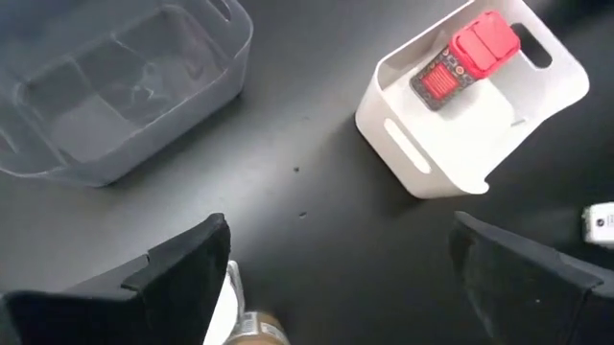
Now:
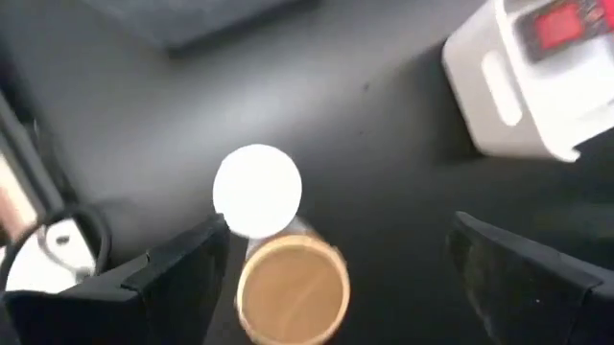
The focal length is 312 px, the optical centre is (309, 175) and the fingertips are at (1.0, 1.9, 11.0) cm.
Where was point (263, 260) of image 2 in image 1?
out of view
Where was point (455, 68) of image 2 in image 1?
[369, 135]
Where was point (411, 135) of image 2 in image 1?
[350, 201]
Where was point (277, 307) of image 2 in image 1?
out of view
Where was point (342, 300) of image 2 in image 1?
out of view
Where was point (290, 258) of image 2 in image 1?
out of view
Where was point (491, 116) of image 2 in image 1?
[412, 169]
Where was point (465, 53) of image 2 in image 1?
[371, 121]
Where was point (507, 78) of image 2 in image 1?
[407, 137]
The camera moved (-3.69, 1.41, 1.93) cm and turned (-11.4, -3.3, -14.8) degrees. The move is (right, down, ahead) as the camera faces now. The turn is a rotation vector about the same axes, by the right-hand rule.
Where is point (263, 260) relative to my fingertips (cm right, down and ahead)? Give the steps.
In image 1: out of view, so can't triangulate
Estimated depth ≈ 14.2 cm
Right of the camera = (x - centre x) · depth / focal length = (263 - 309) · 14.2 / 312 = -2.1 cm
Down from the camera = (y - centre y) · depth / focal length = (260 - 175) · 14.2 / 312 = 3.9 cm
From the fingertips = (right, down, depth) - fingertips = (-2.1, 3.9, 14.2) - (1.0, 1.9, 11.0) = (-3.1, 2.0, 3.2) cm
Would the fingertips close on that exact spot? no
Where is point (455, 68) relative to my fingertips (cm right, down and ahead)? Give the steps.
In image 1: (369, 135)
Lens distortion: small
Without the rotation = (369, 135) rotated by (11.4, 3.3, 14.8) degrees = (408, 89)
Shift in x = 408 - 455 = -47 px
Pixels from centre = 408 - 309 = 99 px
Depth = (focal length · move right - pixels from centre · move ahead) / shift = (312 · (-3.69) - 99 · 1.93) / (-47) = (-1151.28 - 191.07) / (-47) = -1342.35 / (-47) = 28.6 cm
Right of the camera = (x - centre x) · depth / focal length = (455 - 309) · 28.6 / 312 = 13.4 cm
Down from the camera = (y - centre y) · depth / focal length = (68 - 175) · 28.6 / 312 = -9.8 cm
From the fingertips = (right, down, depth) - fingertips = (13.4, -9.8, 28.6) - (1.0, 1.9, 11.0) = (12.4, -11.7, 17.6) cm
Would the fingertips close on that exact spot? no
